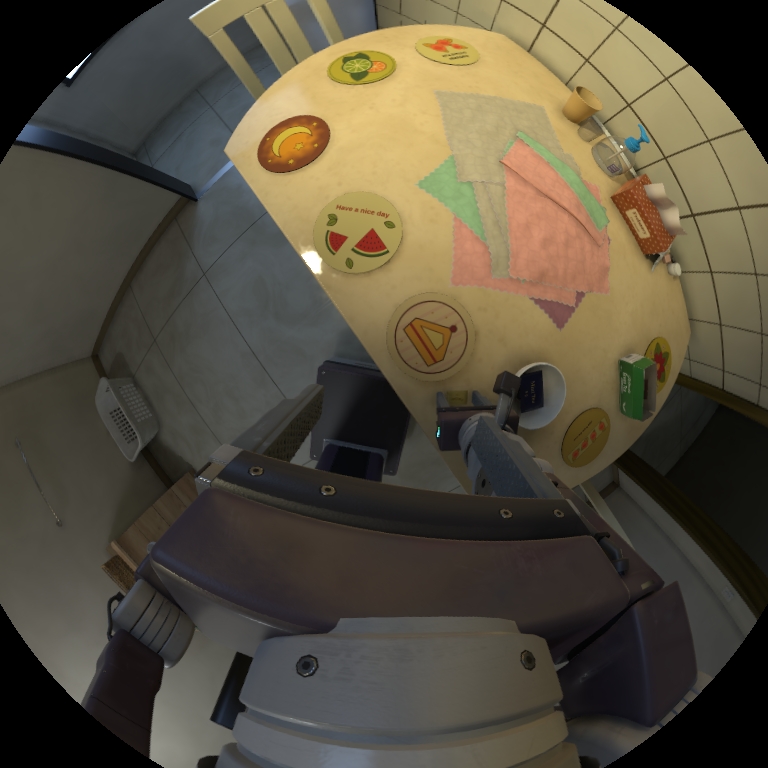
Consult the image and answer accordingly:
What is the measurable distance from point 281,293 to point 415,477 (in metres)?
1.183

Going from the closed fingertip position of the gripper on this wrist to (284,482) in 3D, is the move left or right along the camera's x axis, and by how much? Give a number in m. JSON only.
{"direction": "left", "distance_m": 0.038}

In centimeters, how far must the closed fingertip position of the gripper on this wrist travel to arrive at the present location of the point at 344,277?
33.6

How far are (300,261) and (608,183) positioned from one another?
1213mm

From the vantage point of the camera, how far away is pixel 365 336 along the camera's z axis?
1.517ft

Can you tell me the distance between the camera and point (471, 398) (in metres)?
0.484

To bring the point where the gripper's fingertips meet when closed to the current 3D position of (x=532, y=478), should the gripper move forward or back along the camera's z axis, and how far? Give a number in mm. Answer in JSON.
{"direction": "back", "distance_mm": 80}

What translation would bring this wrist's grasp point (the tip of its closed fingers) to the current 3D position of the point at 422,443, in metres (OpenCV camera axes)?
(0.187, 0.284, 1.157)

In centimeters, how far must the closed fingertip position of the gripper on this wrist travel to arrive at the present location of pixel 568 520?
13.2

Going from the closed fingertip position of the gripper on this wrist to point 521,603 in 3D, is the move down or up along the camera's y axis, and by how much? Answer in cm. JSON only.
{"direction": "down", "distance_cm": 2.1}

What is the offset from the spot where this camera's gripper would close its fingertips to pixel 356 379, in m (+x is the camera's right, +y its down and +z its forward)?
(-0.116, -0.040, 0.829)

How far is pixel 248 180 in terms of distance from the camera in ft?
1.251

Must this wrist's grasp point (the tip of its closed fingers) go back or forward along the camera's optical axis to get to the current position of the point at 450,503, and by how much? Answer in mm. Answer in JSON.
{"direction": "back", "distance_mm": 116}

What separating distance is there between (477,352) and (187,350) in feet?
5.109

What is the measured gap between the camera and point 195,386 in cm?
132.3

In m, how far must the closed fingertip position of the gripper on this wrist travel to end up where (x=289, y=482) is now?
0.125

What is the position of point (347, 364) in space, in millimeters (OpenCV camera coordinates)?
(-150, -80, 1088)

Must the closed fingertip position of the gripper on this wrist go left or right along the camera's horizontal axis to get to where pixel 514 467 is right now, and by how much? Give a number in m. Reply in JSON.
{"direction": "right", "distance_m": 0.053}

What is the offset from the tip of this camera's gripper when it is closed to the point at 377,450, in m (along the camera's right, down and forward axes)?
(-0.039, 0.253, 0.899)

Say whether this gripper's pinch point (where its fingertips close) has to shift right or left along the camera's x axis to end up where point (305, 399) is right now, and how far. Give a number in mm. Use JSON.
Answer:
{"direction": "left", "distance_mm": 57}
